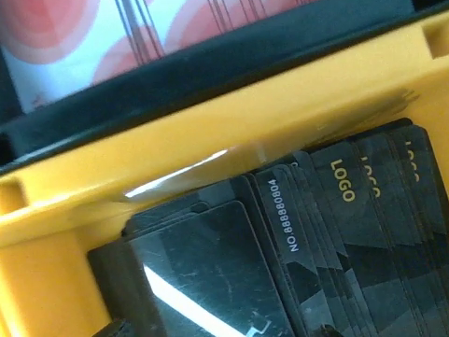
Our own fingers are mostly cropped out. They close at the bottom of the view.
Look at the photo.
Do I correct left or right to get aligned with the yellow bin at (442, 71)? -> right
